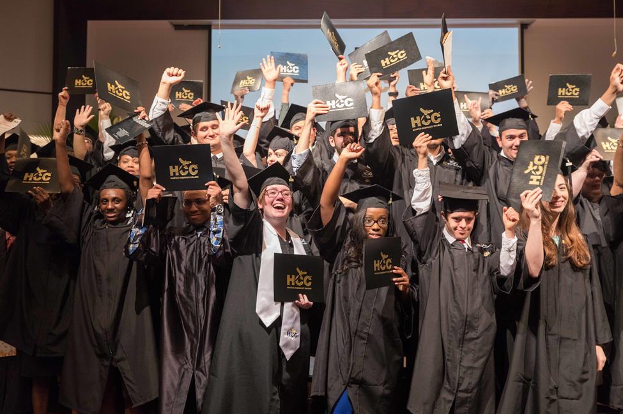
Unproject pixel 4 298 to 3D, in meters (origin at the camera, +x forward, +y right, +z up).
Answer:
(4.89, -2.17, -0.65)

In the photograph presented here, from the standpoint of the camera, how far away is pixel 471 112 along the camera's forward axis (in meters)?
5.37

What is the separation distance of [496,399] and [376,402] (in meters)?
0.75

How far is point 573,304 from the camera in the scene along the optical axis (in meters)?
4.18

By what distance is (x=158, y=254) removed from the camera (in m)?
4.29

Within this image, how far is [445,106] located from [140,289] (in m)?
2.30

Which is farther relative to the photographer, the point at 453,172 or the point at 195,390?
the point at 453,172

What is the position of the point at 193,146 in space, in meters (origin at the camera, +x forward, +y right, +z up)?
(4.13, -0.71, 0.36)

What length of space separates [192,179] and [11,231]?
179cm

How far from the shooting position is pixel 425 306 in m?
4.18

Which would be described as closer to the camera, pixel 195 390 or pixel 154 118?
pixel 195 390

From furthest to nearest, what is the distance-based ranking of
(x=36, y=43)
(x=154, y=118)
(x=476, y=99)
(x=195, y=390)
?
(x=36, y=43) → (x=476, y=99) → (x=154, y=118) → (x=195, y=390)

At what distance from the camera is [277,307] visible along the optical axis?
165 inches

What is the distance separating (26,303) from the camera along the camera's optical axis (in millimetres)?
4889

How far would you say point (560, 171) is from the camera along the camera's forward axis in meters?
4.26

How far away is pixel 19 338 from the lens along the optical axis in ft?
15.8

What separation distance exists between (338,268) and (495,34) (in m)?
5.08

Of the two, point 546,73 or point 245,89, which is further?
point 546,73

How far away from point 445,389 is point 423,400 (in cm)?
14

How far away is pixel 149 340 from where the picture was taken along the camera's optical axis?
4.36m

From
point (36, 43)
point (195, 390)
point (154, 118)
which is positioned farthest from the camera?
point (36, 43)

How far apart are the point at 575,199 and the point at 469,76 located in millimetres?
3682

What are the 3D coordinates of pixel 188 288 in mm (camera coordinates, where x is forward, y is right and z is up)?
(4252, -756, -504)
